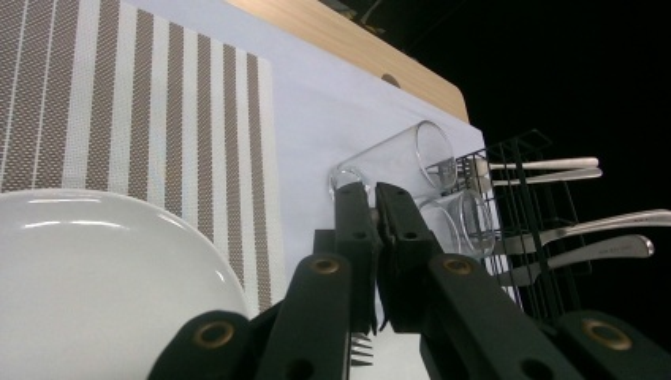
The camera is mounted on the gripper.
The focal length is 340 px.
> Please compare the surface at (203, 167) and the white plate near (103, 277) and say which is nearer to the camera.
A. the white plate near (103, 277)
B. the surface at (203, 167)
A
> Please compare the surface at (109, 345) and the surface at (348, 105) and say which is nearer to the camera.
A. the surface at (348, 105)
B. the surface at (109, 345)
B
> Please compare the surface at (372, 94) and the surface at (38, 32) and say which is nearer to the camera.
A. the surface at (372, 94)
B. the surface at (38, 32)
B
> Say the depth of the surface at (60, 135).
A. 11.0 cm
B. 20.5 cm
B
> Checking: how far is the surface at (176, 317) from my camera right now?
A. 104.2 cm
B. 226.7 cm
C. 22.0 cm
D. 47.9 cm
C
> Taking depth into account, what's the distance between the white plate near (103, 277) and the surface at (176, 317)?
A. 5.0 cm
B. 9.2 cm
A
